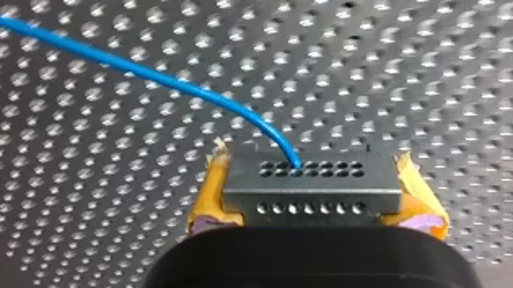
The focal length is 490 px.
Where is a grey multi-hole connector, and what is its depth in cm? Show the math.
Position in the image: (341, 191)
Edge pixels: (225, 187), (399, 187)
Span in the image = 399 - 225 = 174 px
True span ~ 4.0 cm
Depth = focal length * true span / span in the image = 490 * 4.0 / 174 = 11.3 cm
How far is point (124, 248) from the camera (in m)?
0.393
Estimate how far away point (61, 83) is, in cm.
29.8
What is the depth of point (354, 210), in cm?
11.3
